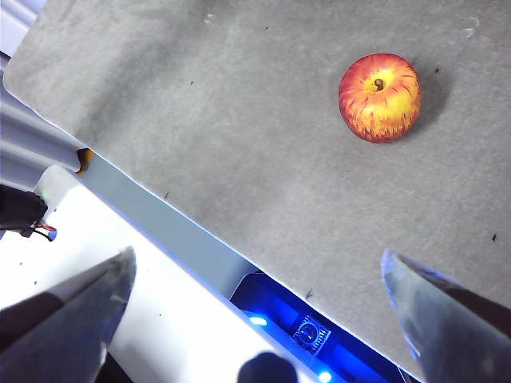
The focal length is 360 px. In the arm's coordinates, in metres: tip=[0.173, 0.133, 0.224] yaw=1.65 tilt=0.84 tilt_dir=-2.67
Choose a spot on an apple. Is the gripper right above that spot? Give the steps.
Apple: pixel (381, 98)
Going straight down, the gripper lands at: (356, 306)
Error right in the picture ≈ 0.047 m
Error up in the picture ≈ 0.157 m
Picture right, in the arm's axes = (cos(yaw), sin(yaw)) = (cos(1.65), sin(1.65)) = (-0.079, 0.997)
Picture up, in the arm's axes = (-sin(yaw), cos(yaw)) = (-0.997, -0.079)
Move = error right × picture right + error up × picture up = 0.047 × (-0.079, 0.997) + 0.157 × (-0.997, -0.079) = (-0.160, 0.034) m
New position = tip + move = (0.173, 0.133) + (-0.160, 0.034) = (0.013, 0.167) m
Length of the move = √((-0.160)² + 0.034²) = 0.164 m
Lined up (within 0.02 m)? 0.164 ≥ 0.02, so no
